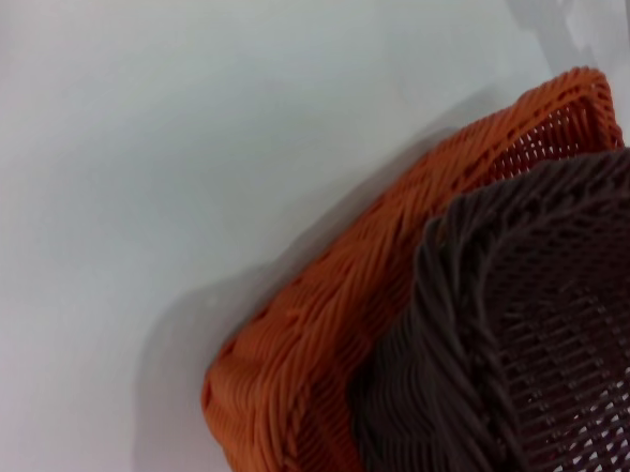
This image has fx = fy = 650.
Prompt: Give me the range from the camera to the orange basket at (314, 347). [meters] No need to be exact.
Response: 0.22 meters

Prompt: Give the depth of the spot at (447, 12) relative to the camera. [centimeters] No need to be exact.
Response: 40 centimeters

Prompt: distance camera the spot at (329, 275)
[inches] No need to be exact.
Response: 11 inches

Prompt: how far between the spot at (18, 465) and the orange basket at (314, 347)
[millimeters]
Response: 118 millimeters

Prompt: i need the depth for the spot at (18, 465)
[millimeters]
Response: 243 millimeters

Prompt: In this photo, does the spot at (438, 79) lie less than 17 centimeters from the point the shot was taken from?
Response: No

